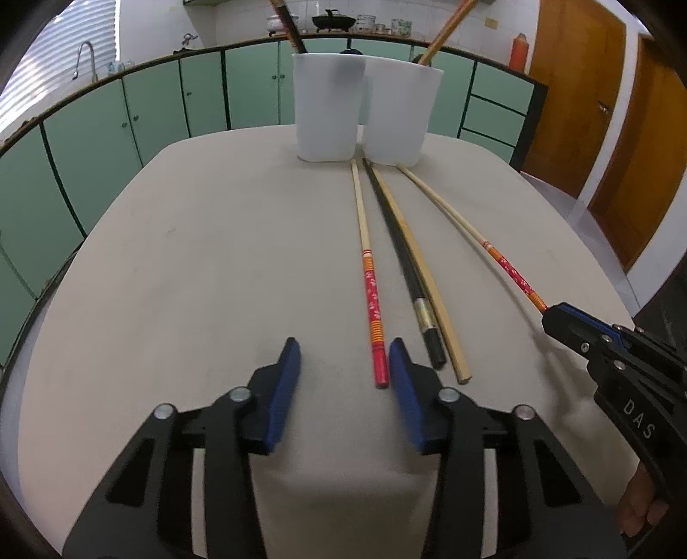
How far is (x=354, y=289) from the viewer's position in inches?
5.97

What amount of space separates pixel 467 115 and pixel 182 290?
165.5 centimetres

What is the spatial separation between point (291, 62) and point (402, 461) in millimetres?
1885

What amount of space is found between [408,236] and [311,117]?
156mm

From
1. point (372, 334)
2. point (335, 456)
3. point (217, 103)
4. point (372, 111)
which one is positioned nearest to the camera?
point (335, 456)

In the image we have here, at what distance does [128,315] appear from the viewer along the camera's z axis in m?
0.126

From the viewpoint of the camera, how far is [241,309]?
0.137 meters

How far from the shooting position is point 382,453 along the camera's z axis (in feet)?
0.308

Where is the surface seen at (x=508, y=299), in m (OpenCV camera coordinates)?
(0.110, 0.012, 0.153)

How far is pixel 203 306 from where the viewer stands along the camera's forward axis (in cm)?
13.6

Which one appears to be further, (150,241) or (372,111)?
(372,111)

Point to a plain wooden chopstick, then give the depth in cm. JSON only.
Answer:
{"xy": [423, 275], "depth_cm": 15.7}

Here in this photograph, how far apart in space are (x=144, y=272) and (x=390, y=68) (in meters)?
0.267

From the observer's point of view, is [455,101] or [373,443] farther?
[455,101]

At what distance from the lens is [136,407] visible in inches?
3.60

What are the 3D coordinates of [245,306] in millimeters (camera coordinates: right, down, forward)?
(-55, 14, 139)

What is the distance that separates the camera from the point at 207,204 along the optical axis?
0.668ft

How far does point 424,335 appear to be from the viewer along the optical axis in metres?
0.132
